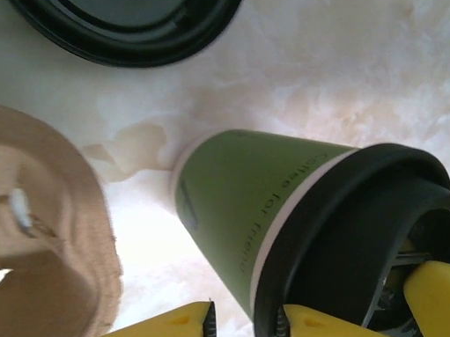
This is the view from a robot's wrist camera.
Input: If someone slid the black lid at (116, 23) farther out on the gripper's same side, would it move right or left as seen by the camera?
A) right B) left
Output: B
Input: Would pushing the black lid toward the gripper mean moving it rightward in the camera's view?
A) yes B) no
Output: A
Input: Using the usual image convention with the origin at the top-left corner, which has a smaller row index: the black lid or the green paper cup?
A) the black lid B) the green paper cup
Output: A
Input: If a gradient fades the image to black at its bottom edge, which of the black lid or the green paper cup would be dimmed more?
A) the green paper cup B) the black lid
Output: A
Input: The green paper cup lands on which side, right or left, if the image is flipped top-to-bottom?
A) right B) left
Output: A
